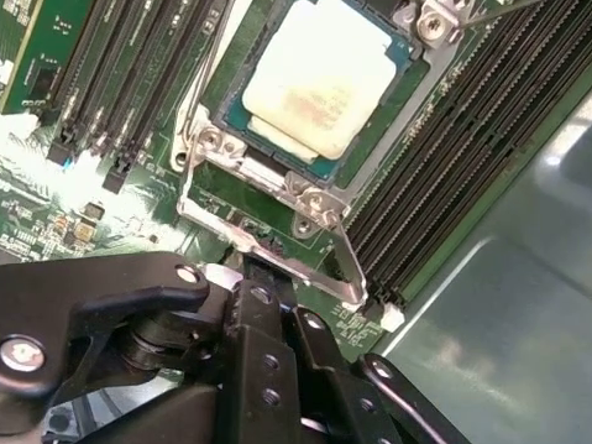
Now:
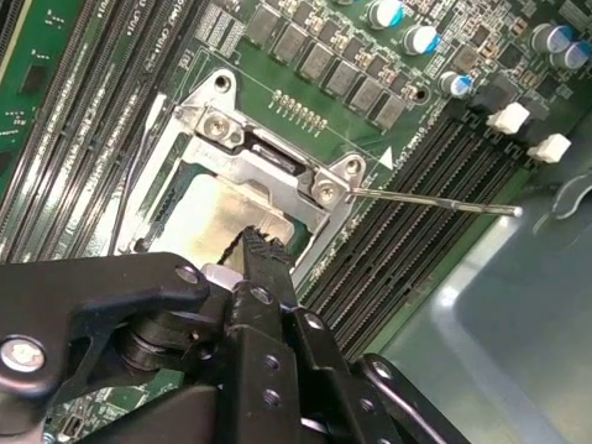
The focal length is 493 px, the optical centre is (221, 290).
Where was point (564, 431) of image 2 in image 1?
out of view
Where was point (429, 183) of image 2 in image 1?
[543, 19]
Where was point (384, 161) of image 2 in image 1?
out of view
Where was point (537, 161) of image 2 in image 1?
out of view
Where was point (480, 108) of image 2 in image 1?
out of view
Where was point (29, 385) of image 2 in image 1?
on the gripper
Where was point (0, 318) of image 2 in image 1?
on the gripper
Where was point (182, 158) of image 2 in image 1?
out of view
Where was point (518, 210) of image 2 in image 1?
out of view
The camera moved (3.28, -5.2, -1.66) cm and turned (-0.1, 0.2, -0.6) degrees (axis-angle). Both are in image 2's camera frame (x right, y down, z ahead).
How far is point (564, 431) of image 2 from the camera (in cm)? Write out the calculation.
Match in image 1: out of view, so can't triangulate
Depth by eye: about 13.8 cm
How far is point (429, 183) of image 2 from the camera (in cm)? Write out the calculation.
Match in image 1: (543, 19)
Lens distortion: small
Without the rotation = (543, 19) rotated by (0.1, -0.2, 0.6) degrees = (544, 22)
Shift in y = 22 - 183 = -161 px
Pixels from centre = 22 - 290 = -268 px
Depth = (focal length * move down - pixels from centre * move ahead) / shift = (493 * (-5.2) - (-268) * (-1.66)) / (-161) = (-2563.6 - 444.88) / (-161) = -3008.48 / (-161) = 18.7 cm
